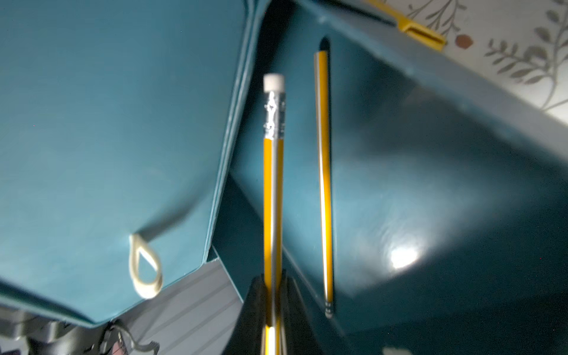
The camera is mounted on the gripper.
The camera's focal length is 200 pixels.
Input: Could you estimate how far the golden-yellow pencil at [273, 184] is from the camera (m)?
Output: 0.070 m or so.
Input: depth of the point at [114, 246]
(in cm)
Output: Somewhere near 8.3 cm.
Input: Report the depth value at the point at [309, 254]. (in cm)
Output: I'd estimate 17.6 cm.
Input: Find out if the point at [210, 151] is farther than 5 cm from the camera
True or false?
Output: true
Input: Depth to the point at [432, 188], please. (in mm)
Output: I'd say 94 mm.
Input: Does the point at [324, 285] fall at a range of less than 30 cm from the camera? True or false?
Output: true
